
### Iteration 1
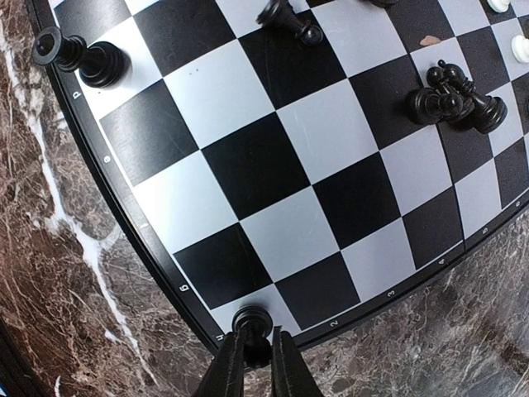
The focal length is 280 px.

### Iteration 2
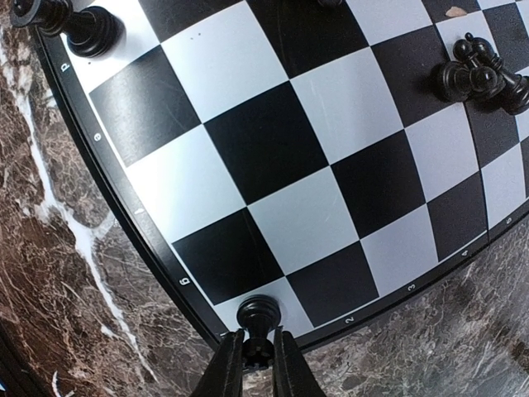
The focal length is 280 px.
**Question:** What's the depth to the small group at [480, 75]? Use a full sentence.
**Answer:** The distance from the camera to the small group at [480, 75] is 6.7 cm.

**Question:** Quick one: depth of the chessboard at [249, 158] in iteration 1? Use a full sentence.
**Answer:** The range from the camera to the chessboard at [249, 158] in iteration 1 is 10.5 cm.

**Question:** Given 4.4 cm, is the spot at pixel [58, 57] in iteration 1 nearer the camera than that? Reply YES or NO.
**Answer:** NO.

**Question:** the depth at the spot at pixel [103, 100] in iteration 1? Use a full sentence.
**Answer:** The spot at pixel [103, 100] in iteration 1 is at a depth of 9.7 cm.

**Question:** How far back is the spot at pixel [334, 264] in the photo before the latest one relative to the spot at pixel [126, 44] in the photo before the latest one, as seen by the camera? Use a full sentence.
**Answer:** The offset in depth of the spot at pixel [334, 264] in the photo before the latest one relative to the spot at pixel [126, 44] in the photo before the latest one is 2.5 cm.

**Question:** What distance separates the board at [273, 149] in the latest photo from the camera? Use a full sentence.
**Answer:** The board at [273, 149] in the latest photo appears at a camera distance of 9.2 cm.

